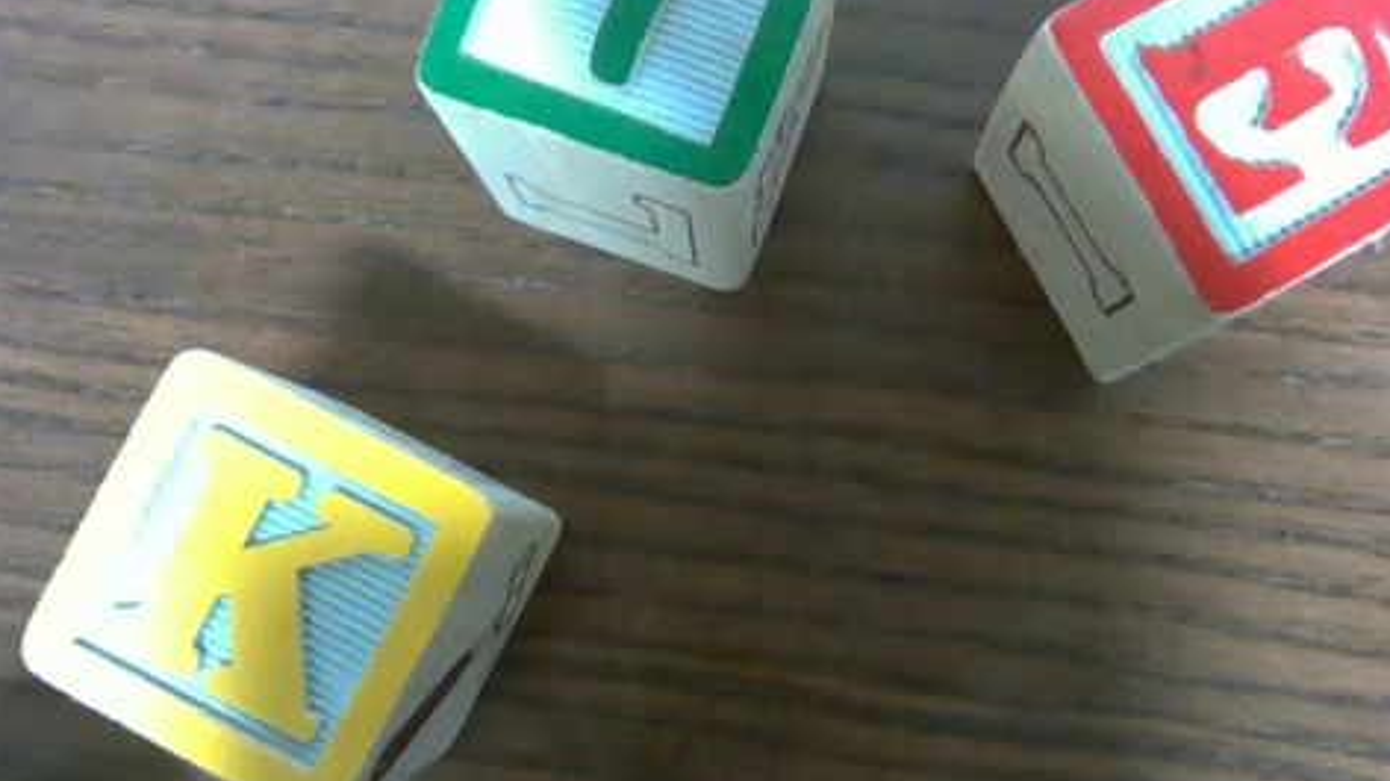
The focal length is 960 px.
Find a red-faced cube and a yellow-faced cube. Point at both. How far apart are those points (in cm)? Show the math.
Red-faced cube: pixel (1232, 125), depth ~ 8.0 cm
Yellow-faced cube: pixel (278, 611), depth ~ 7.7 cm
Offset across the image ~ 8.9 cm
Depth offset = 8.0 - 7.7 = 0.3 cm
Distance = sqrt(offset across the image**2 + depth offset**2) = sqrt(8.9**2 + 0.3**2) = 8.9 cm
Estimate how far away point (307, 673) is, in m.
0.077
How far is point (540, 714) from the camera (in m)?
0.107
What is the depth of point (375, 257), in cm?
11.0
